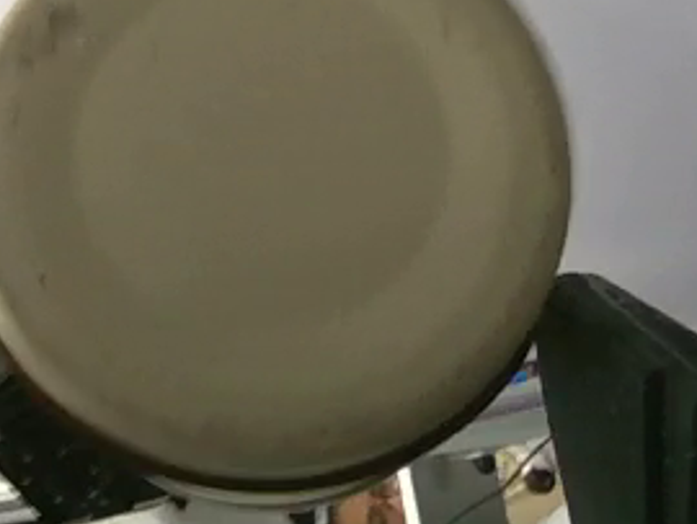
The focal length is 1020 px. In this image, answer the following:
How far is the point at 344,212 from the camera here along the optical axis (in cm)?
11.6

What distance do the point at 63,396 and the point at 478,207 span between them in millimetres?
51

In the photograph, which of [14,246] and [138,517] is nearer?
[14,246]

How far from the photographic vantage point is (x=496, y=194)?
0.387ft

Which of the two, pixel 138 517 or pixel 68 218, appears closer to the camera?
pixel 68 218

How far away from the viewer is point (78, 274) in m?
0.113

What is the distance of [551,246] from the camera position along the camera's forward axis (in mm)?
120

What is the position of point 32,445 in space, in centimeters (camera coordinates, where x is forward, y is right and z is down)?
(35.0, -10.8, 6.2)

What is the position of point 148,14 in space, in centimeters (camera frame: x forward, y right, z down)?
(11.6, -2.3, -2.9)

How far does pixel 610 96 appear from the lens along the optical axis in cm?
64.0

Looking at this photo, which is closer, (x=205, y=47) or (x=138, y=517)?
(x=205, y=47)

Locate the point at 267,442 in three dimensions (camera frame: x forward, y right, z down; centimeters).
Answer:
(11.3, -0.9, 2.0)

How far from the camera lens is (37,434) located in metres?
0.347

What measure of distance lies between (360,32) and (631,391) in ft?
0.167

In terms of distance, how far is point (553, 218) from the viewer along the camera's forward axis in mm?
120

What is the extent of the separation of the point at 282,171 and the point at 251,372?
23 mm

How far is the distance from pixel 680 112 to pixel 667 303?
0.509 feet

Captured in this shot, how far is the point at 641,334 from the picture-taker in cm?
11.6

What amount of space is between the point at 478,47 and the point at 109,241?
1.91 inches

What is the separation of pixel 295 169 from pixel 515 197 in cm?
2.6

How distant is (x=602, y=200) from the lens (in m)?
0.687
